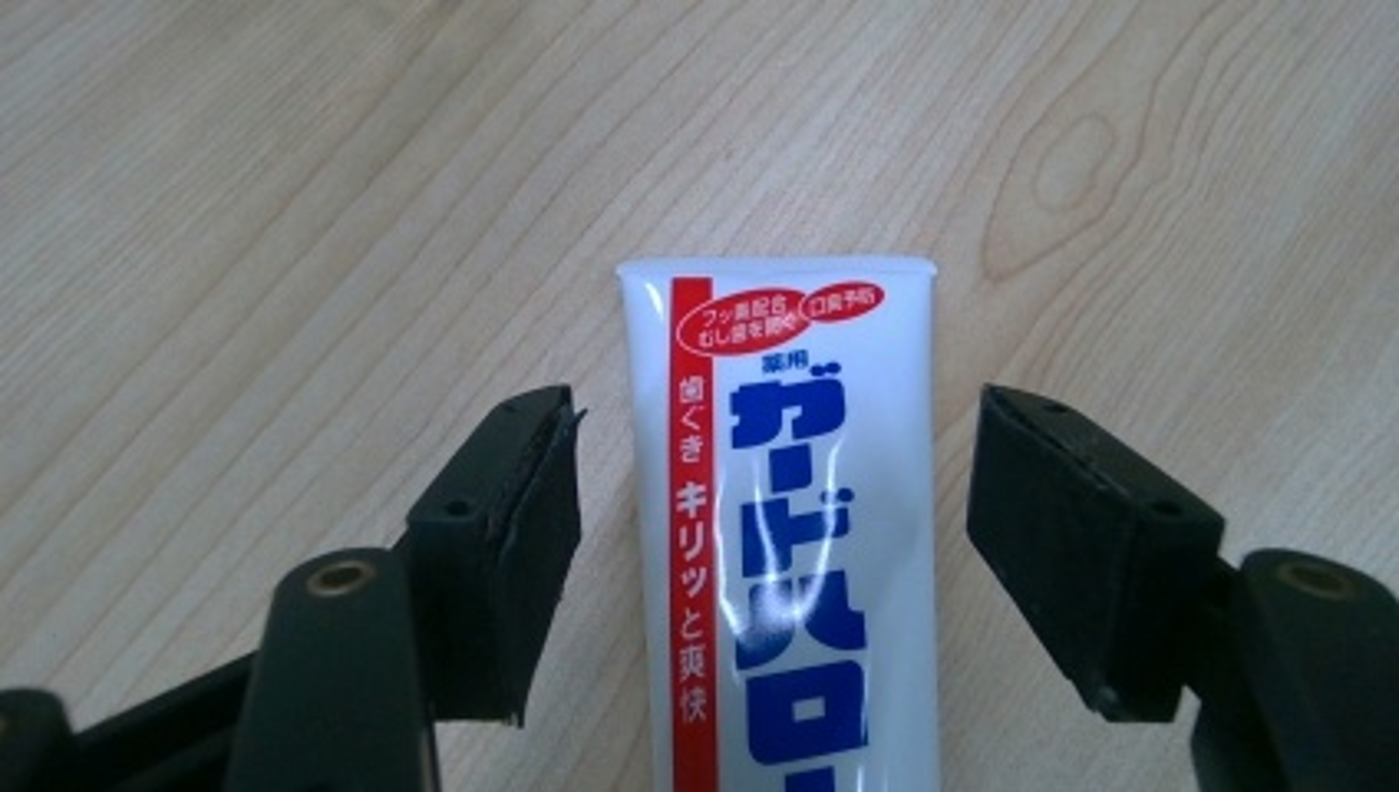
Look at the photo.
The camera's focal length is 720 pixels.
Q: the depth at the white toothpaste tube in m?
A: About 0.124 m
